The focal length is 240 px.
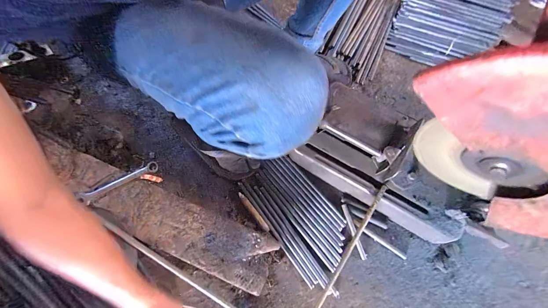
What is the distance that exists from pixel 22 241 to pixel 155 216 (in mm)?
281

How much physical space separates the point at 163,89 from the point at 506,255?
850 mm

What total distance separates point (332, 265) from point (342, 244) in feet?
0.19

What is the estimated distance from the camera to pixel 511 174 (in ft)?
1.14

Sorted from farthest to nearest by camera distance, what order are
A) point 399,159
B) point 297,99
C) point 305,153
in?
point 305,153 > point 399,159 > point 297,99

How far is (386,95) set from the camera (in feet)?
2.60

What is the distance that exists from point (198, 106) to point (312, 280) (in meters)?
0.52

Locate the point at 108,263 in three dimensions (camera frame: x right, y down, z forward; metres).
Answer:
(-0.249, 0.165, 0.369)

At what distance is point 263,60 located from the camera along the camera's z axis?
0.21 m

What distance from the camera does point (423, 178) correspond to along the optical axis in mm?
611

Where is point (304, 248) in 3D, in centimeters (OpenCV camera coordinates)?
(7.5, 23.7, 61.1)

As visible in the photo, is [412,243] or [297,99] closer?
[297,99]

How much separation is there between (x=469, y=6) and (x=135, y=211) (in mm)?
1269

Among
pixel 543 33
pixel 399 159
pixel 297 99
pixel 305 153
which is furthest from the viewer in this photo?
pixel 305 153

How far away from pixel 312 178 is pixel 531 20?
104.9 cm

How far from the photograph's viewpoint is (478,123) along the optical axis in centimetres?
29.3

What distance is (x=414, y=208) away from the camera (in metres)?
0.59

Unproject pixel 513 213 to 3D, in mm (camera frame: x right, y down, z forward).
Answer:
(381, 95, 391)

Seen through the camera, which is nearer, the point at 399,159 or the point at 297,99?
the point at 297,99

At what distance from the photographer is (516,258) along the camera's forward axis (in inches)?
24.39

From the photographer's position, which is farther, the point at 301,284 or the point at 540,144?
the point at 301,284

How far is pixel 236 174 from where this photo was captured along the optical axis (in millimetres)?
663

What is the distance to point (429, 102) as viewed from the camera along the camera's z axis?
1.008 ft
